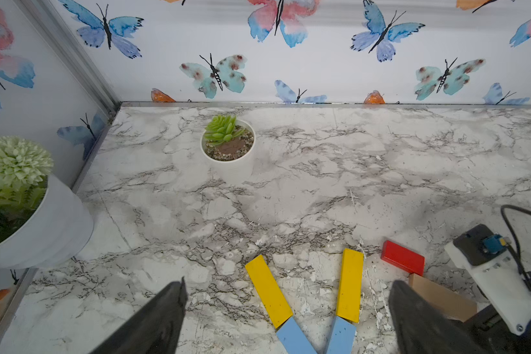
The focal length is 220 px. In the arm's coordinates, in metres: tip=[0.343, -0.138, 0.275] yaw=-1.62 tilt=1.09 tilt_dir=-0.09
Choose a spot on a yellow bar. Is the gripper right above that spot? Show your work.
Yellow bar: at (274, 300)
Where the gripper would land: (269, 317)
Offset right in the image ≈ 0.006 m
Offset up in the image ≈ 0.018 m
Image right, in the arm's axes = (cos(yaw), sin(yaw)) = (cos(-1.62), sin(-1.62)) = (-0.049, -0.999)
Image up, in the arm's axes = (-sin(yaw), cos(yaw)) = (0.999, -0.049)
Move = offset right × image right + offset up × image up = 0.006 × (-0.049, -0.999) + 0.018 × (0.999, -0.049) = (0.018, -0.007) m
New position = tip + move = (0.343, -0.138) + (0.018, -0.007) = (0.361, -0.145) m
Distance to move = √(0.018² + (-0.007)²) = 0.019 m
Lined up (within 0.02 m)? 0.019 < 0.02, so yes
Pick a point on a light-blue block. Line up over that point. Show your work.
Light-blue block: at (293, 339)
Where the gripper would land: (269, 317)
Offset right in the image ≈ 0.033 m
Offset up in the image ≈ -0.023 m
Image right, in the arm's axes = (cos(yaw), sin(yaw)) = (cos(-1.62), sin(-1.62)) = (-0.049, -0.999)
Image up, in the arm's axes = (-sin(yaw), cos(yaw)) = (0.999, -0.049)
Move = offset right × image right + offset up × image up = 0.033 × (-0.049, -0.999) + (-0.023) × (0.999, -0.049) = (-0.025, -0.032) m
New position = tip + move = (0.343, -0.138) + (-0.025, -0.032) = (0.318, -0.170) m
Distance to move = √((-0.025)² + (-0.032)²) = 0.041 m
Lined up before moving (within 0.02 m)? 0.041 ≥ 0.02, so no
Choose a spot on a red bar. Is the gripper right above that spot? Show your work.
Red bar: at (396, 254)
Where the gripper would land: (269, 317)
Offset right in the image ≈ 0.200 m
Offset up in the image ≈ 0.078 m
Image right, in the arm's axes = (cos(yaw), sin(yaw)) = (cos(-1.62), sin(-1.62)) = (-0.049, -0.999)
Image up, in the arm's axes = (-sin(yaw), cos(yaw)) = (0.999, -0.049)
Move = offset right × image right + offset up × image up = 0.200 × (-0.049, -0.999) + 0.078 × (0.999, -0.049) = (0.068, -0.204) m
New position = tip + move = (0.343, -0.138) + (0.068, -0.204) = (0.411, -0.342) m
Distance to move = √(0.068² + (-0.204)²) = 0.215 m
Lined up (within 0.02 m)? 0.215 ≥ 0.02, so no
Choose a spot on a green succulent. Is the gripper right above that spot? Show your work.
Green succulent: at (220, 128)
Where the gripper would land: (269, 317)
Offset right in the image ≈ -0.087 m
Offset up in the image ≈ 0.229 m
Image right, in the arm's axes = (cos(yaw), sin(yaw)) = (cos(-1.62), sin(-1.62)) = (-0.049, -0.999)
Image up, in the arm's axes = (-sin(yaw), cos(yaw)) = (0.999, -0.049)
Move = offset right × image right + offset up × image up = -0.087 × (-0.049, -0.999) + 0.229 × (0.999, -0.049) = (0.233, 0.076) m
New position = tip + move = (0.343, -0.138) + (0.233, 0.076) = (0.576, -0.062) m
Distance to move = √(0.233² + 0.076²) = 0.245 m
Lined up (within 0.02 m)? 0.245 ≥ 0.02, so no
